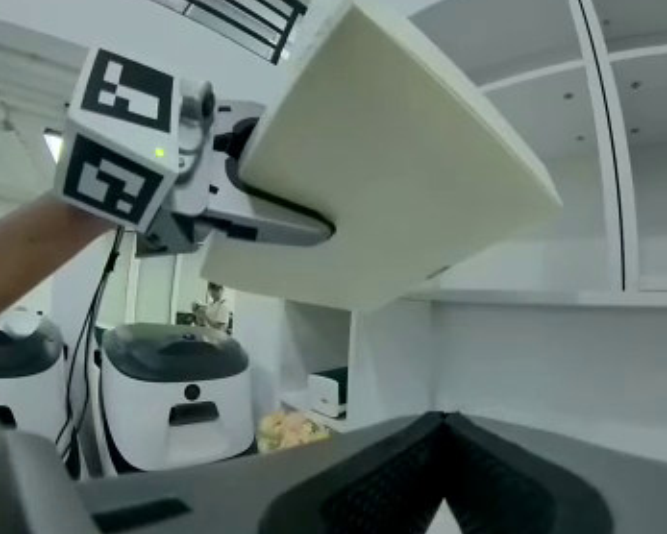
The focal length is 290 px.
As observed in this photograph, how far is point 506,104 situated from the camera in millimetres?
367

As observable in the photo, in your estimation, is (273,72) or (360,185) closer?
(360,185)

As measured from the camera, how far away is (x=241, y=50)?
1.938 metres

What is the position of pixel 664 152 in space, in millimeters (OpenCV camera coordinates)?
(565, -224, 273)

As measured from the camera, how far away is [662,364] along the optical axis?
0.834ft

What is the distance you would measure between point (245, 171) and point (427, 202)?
13.3 cm

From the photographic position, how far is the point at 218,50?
72.60 inches

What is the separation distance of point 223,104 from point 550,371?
61.5 cm

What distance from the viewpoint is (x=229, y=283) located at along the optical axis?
331 mm

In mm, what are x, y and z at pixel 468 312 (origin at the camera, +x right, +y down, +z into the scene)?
(286, 101, 579)

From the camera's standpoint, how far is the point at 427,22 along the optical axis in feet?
1.754

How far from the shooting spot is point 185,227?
0.660 ft

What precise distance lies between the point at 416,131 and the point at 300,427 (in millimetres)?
524

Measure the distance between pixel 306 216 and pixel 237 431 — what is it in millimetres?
1057

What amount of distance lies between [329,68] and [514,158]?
0.132m

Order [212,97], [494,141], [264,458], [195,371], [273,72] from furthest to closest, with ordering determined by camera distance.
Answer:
[273,72]
[195,371]
[212,97]
[494,141]
[264,458]

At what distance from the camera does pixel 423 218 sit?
0.228 m

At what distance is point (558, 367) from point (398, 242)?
42.8 cm

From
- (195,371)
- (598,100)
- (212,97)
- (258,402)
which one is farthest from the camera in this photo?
(258,402)

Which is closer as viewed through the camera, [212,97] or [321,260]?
[212,97]

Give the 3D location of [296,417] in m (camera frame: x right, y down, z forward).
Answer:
(-0.084, 0.288, 0.551)

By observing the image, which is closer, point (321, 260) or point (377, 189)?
point (377, 189)

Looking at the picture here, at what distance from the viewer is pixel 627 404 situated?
0.956 ft
